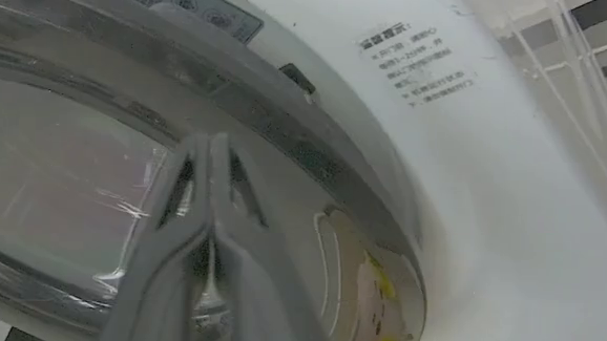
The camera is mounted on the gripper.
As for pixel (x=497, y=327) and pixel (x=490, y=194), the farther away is pixel (x=497, y=327).
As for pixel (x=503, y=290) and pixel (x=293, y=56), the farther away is pixel (x=503, y=290).
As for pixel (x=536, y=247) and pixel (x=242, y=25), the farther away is pixel (x=536, y=247).
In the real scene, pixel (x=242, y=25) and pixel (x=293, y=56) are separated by 2.7 centimetres, point to point.
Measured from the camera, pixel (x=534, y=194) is 28.7 centimetres away.
